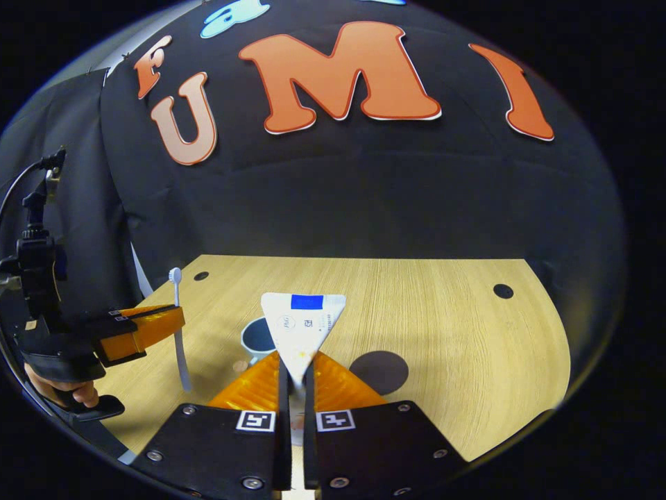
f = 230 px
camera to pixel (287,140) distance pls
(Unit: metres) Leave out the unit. 0.427
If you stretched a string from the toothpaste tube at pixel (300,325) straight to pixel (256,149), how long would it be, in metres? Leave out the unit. 0.487
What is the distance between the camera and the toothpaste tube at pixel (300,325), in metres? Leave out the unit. 0.127
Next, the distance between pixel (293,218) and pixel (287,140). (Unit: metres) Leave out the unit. 0.220
